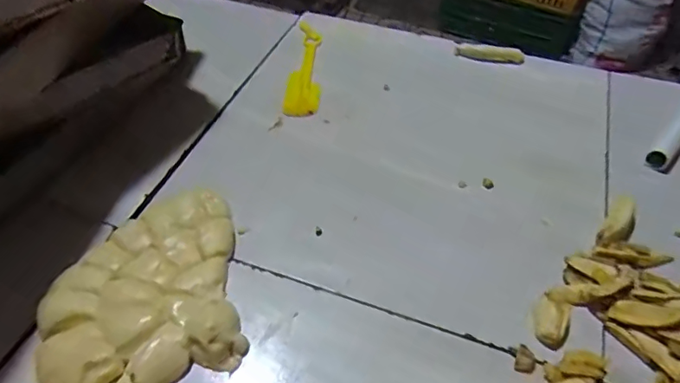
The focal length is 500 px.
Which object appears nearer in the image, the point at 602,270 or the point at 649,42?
the point at 602,270

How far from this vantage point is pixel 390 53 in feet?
2.362

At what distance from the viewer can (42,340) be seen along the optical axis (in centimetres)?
44.4

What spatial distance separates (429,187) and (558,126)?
8.66 inches

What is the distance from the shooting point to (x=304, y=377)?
1.440 feet

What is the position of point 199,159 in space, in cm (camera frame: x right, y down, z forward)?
(-17.9, -4.1, 63.2)

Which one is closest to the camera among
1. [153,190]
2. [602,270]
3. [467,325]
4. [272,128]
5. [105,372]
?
[105,372]

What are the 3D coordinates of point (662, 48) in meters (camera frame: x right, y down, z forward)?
(1.424, -0.629, 2.196)

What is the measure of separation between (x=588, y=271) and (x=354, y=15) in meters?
2.472

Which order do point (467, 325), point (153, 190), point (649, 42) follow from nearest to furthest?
point (153, 190)
point (467, 325)
point (649, 42)

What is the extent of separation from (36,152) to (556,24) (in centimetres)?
232.1

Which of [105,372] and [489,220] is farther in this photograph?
[489,220]

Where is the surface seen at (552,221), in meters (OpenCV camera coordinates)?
(0.330, 0.046, 0.772)

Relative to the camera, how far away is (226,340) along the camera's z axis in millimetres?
444

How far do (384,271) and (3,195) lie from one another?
0.499m

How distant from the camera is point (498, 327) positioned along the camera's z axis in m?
0.754

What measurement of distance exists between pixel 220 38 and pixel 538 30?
1915mm

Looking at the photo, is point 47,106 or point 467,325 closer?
point 47,106

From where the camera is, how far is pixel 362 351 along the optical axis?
0.450 m

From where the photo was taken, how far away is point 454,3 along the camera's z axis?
2508 mm

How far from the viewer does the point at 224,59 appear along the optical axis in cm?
92.0

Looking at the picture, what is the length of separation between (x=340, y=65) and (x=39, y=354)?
0.498 m

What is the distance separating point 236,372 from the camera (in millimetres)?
442
